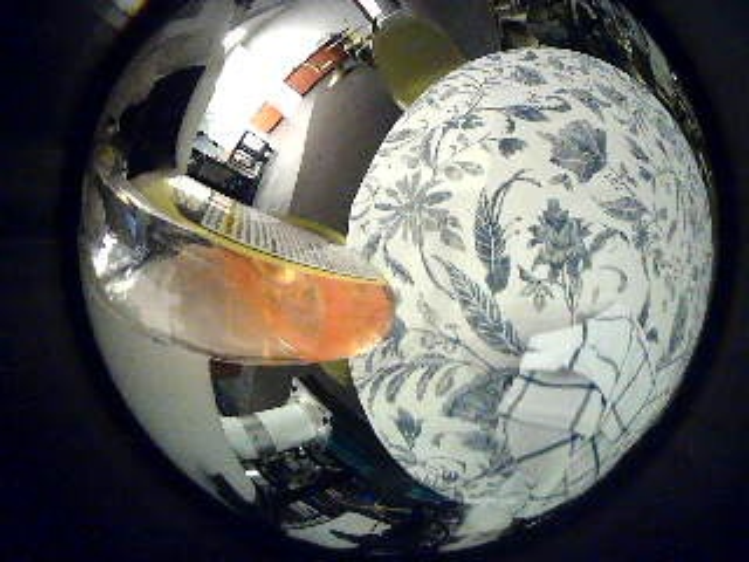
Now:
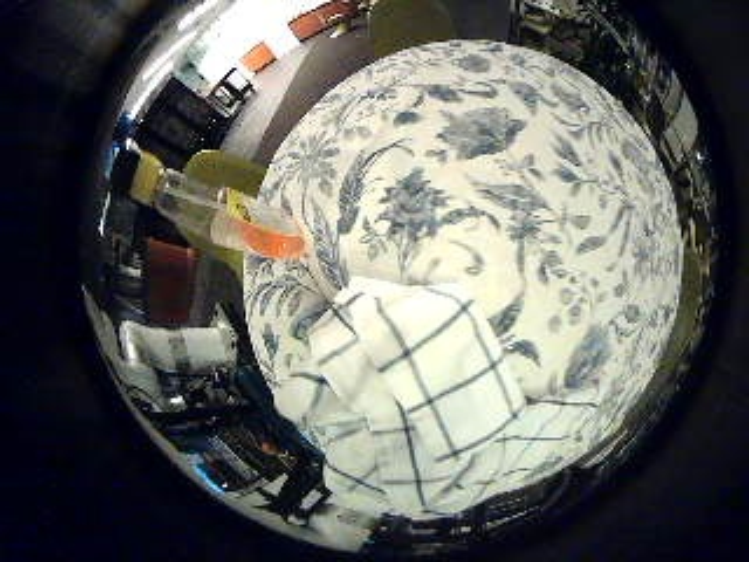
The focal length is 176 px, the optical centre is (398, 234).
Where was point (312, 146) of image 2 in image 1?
[407, 192]
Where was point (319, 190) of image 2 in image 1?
[444, 244]
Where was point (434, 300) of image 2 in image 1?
[616, 327]
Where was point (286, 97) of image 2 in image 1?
[306, 152]
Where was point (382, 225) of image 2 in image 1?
[542, 271]
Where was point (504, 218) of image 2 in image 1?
[629, 231]
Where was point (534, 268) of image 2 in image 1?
[652, 267]
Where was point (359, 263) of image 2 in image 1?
[527, 318]
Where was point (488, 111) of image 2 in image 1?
[575, 126]
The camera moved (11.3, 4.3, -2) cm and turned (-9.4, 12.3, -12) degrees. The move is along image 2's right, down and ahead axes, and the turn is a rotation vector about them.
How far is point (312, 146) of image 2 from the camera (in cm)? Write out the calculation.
Match in image 1: (407, 192)
Lens distortion: too large to triangulate
Estimated depth ≈ 23.9 cm
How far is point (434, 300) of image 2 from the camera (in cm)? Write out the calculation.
Match in image 1: (616, 327)
Lens distortion: too large to triangulate
Estimated depth ≈ 13.0 cm
